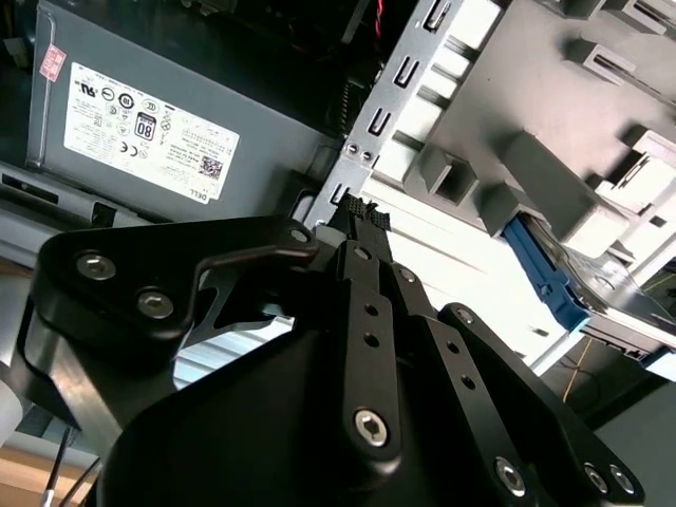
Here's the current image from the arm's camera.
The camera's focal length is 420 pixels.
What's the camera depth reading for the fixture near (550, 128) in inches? 13.3 in
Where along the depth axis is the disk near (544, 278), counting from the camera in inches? 11.1 in
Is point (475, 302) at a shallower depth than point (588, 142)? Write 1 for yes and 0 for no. 0
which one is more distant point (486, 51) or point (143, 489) point (486, 51)
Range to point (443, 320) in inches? 4.7 in
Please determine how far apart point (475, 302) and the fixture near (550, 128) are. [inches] 7.5 in
